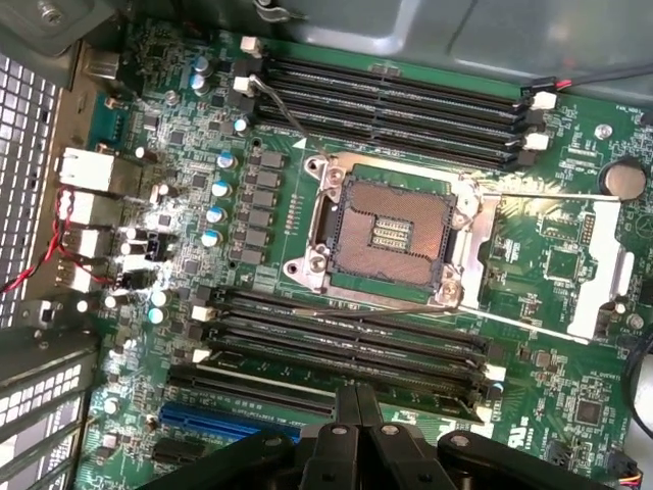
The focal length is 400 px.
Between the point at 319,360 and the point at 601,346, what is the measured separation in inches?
5.89

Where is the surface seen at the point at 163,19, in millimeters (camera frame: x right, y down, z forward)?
(-88, -126, 217)

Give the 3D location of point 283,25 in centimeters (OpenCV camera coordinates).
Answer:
(-2.2, -11.7, 20.8)

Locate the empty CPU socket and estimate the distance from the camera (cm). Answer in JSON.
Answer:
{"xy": [393, 234], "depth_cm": 21.3}

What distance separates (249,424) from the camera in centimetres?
21.1

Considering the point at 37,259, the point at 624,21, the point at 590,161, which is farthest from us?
the point at 590,161

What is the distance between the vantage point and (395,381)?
0.702 ft

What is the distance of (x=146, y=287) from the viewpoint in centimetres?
21.8

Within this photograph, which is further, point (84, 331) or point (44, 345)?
point (84, 331)

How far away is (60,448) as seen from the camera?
20.6 centimetres

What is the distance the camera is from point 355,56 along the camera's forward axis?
0.699 ft

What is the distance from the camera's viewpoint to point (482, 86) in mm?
210

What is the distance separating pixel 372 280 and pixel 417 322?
0.03 metres

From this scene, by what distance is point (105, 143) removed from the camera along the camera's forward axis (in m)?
0.21

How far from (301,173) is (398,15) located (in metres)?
0.09

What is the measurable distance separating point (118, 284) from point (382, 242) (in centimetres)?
13.5

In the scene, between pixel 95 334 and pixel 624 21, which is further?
pixel 95 334

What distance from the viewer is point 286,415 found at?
0.707 feet
